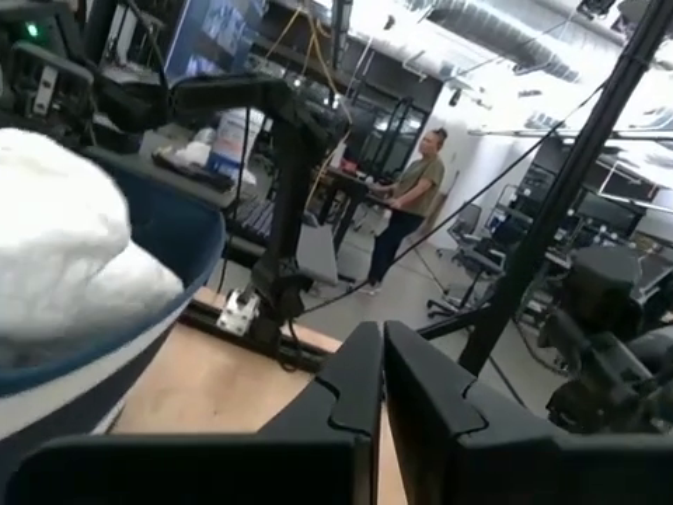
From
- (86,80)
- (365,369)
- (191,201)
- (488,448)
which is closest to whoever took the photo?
(488,448)

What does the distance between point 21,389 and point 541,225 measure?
0.747 m

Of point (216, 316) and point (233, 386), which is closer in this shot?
point (233, 386)

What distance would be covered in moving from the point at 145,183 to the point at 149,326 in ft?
0.966

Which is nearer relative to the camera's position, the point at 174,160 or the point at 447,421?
the point at 447,421

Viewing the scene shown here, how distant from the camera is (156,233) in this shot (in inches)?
20.13

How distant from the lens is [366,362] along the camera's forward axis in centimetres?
8.1

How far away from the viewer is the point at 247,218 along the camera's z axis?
1.215 meters

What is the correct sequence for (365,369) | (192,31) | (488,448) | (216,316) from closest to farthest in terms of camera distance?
(488,448)
(365,369)
(216,316)
(192,31)

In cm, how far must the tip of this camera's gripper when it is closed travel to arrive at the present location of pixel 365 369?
3.2

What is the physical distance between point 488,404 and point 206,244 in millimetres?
460

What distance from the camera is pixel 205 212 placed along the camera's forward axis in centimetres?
50.9

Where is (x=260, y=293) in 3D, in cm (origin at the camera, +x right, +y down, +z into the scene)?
(-13.5, 7.3, 80.5)

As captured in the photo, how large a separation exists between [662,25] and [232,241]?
0.926 m

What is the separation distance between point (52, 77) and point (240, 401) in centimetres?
45.8

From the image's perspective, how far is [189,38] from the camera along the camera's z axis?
3.291 ft

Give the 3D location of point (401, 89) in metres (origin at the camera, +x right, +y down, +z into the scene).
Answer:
(0.770, -1.929, 5.381)

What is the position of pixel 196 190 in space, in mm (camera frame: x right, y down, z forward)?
(-340, -152, 1108)

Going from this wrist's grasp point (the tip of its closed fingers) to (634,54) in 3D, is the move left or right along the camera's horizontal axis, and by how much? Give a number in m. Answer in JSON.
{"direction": "right", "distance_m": 0.433}

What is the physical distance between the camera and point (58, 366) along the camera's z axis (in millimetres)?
188

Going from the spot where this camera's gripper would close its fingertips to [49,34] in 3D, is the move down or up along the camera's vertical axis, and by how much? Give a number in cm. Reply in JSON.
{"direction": "up", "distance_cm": 21.9}

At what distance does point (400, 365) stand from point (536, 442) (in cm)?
4.6

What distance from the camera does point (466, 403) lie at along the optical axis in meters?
0.066

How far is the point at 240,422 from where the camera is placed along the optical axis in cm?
60.2

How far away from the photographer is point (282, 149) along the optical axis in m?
0.663

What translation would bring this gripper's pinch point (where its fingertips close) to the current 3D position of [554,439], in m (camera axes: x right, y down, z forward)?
(0.008, -0.005, -0.073)
